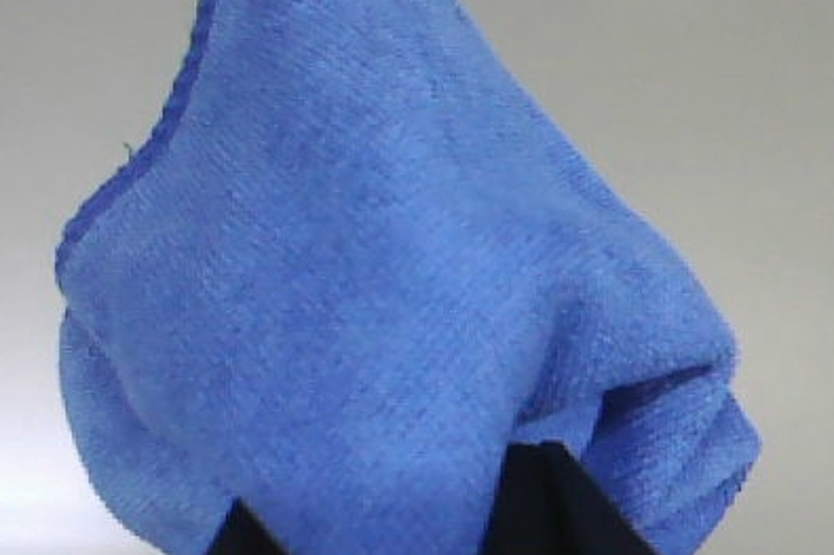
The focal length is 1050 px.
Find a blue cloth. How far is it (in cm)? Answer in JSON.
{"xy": [355, 277], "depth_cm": 10.9}
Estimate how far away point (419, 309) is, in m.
0.11
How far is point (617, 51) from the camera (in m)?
1.23
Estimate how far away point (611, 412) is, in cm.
13.0
